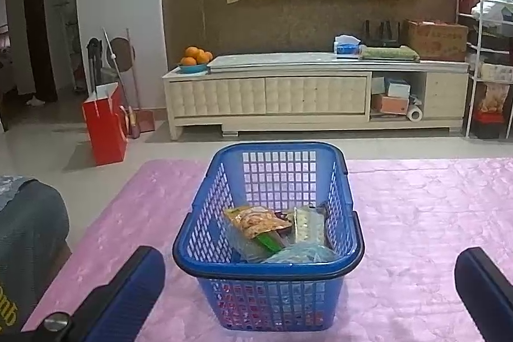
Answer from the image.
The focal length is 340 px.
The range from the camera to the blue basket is 30.4 cm.
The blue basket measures 17.7 cm across.
